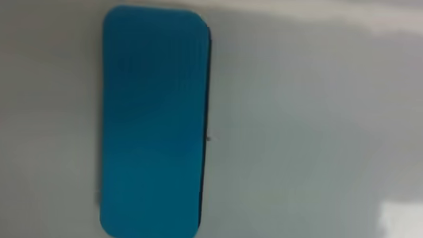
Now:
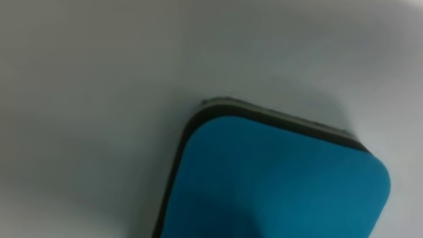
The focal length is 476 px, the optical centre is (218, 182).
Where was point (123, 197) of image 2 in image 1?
[80, 90]
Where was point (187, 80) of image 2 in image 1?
[92, 29]
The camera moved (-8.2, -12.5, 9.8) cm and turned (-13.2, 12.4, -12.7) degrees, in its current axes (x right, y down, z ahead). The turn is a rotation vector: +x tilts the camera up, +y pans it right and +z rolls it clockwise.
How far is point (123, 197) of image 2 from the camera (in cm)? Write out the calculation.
In image 1: (80, 90)
Lens distortion: small
With the camera's turn undone = (80, 90) rotated by (13.2, -12.4, 12.7) degrees = (-17, -93)
Parallax in y = -93 - 197 = -290 px
Pixels from centre = -93 - 182 = -275 px
Depth = (focal length × move down - pixels from centre × move ahead) / parallax = (476 × (-12.5) - (-275) × 9.8) / (-290) = (-5950 - (-2695)) / (-290) = -3255 / (-290) = 11.2 cm
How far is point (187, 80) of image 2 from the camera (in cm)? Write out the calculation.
In image 1: (92, 29)
Lens distortion: small
With the camera's turn undone = (92, 29) rotated by (13.2, -12.4, 12.7) degrees = (10, -167)
Parallax in y = -167 - 80 = -247 px
Pixels from centre = -167 - 182 = -349 px
Depth = (focal length × move down - pixels from centre × move ahead) / parallax = (476 × (-12.5) - (-349) × 9.8) / (-247) = (-5950 - (-3420.2)) / (-247) = -2529.8 / (-247) = 10.2 cm
